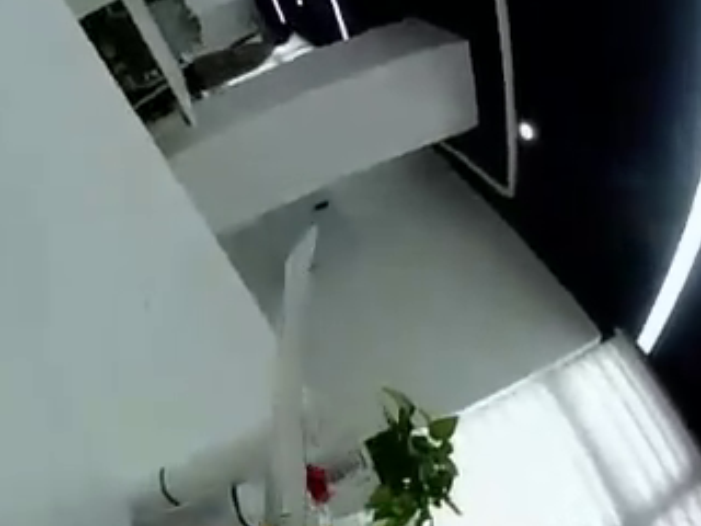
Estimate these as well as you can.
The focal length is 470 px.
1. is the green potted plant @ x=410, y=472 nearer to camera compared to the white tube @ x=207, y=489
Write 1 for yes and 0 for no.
0
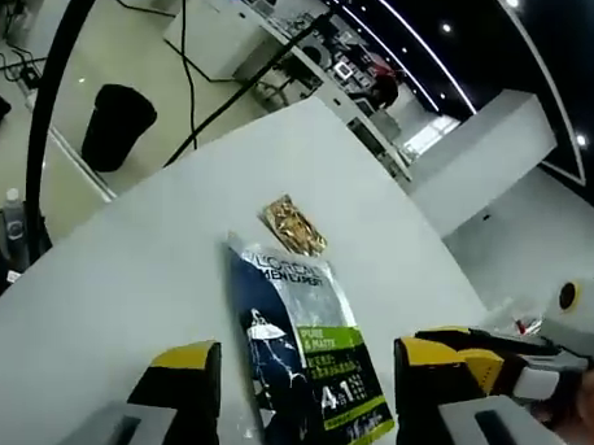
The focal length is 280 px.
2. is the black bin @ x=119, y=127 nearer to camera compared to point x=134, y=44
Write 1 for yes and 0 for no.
1
